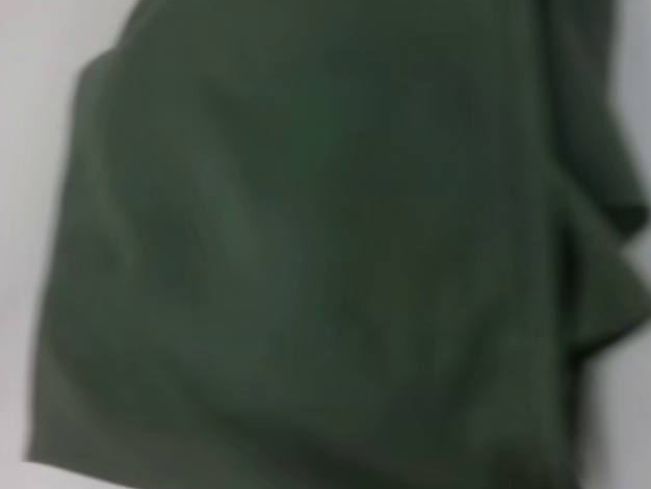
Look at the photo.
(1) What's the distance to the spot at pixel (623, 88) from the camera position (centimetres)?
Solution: About 23 centimetres
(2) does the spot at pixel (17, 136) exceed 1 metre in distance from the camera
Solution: No
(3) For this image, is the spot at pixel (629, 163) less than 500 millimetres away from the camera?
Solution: Yes
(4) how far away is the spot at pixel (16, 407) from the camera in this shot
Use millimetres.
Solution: About 353 millimetres
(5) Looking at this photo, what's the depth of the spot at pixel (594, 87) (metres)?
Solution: About 0.23 metres
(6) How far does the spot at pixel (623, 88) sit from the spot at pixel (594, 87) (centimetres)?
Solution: About 1 centimetre
